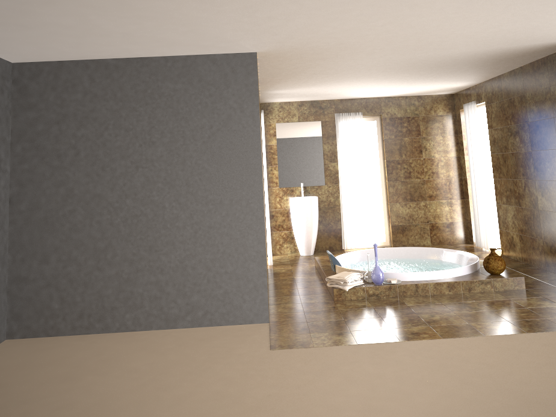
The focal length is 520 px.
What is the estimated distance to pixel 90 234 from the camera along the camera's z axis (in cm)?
492

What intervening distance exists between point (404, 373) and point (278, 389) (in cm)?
83

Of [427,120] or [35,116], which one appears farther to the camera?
[427,120]

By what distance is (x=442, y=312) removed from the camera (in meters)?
5.04

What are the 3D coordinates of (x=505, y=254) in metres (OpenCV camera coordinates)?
(3.19, 0.62, 7.60)

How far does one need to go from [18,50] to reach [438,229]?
22.7ft

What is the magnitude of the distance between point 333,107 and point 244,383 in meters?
5.83

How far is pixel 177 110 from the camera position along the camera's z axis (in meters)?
4.86

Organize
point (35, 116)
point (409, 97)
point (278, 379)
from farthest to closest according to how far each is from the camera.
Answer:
point (409, 97) → point (35, 116) → point (278, 379)

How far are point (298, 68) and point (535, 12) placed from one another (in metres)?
2.62

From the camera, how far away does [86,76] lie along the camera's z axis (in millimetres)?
4817

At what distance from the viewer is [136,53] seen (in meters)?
4.64

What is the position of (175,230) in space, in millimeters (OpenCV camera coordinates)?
(-943, 191, 4942)

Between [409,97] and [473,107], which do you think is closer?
[473,107]

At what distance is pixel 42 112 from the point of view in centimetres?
483

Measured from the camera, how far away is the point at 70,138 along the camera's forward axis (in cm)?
486

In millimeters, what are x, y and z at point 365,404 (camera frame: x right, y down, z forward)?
(504, 1096, 3303)

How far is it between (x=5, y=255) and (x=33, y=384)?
1.46m

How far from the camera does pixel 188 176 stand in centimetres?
491

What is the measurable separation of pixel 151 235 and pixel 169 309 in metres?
0.67

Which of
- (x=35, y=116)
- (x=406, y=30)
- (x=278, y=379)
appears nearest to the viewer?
(x=278, y=379)

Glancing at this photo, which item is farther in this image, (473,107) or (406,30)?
(473,107)

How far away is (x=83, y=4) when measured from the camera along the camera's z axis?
3216 millimetres
